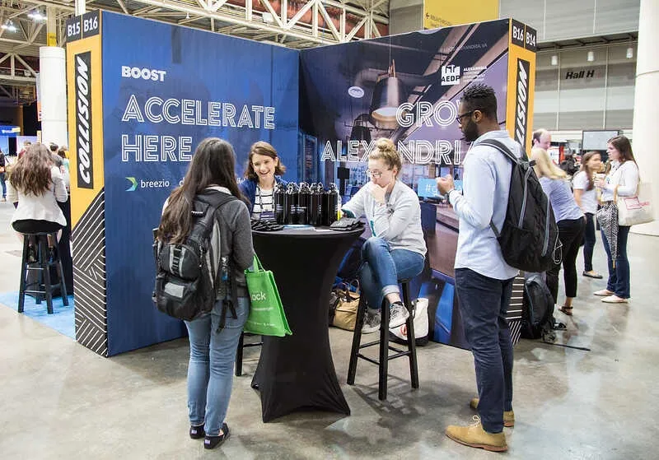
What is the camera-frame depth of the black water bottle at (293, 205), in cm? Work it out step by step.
Edges: (292, 182), (291, 224)
Physical size parallel to the image plane ≈ 21.1 cm
Size in pixels = √((292 - 291)² + (224 - 182)²) = 42 px
Focal length ≈ 580 px
Depth = focal length × physical size / size in pixels = 580 × 21.1 / 42 = 291.4 cm
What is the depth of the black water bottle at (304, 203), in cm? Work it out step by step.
Edges: (304, 182), (303, 224)
Physical size parallel to the image plane ≈ 21.3 cm
Size in pixels = √((304 - 303)² + (224 - 182)²) = 42 px
Depth = focal length × physical size / size in pixels = 580 × 21.3 / 42 = 294.1 cm
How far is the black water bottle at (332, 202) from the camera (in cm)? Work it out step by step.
Edges: (330, 183), (331, 224)
Physical size parallel to the image plane ≈ 20.6 cm
Size in pixels = √((331 - 330)² + (224 - 183)²) = 41 px
Depth = focal length × physical size / size in pixels = 580 × 20.6 / 41 = 291.4 cm
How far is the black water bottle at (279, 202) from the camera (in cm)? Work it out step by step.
Edges: (280, 180), (278, 224)
Physical size parallel to the image plane ≈ 22.2 cm
Size in pixels = √((280 - 278)² + (224 - 180)²) = 44 px
Depth = focal length × physical size / size in pixels = 580 × 22.2 / 44 = 292.6 cm
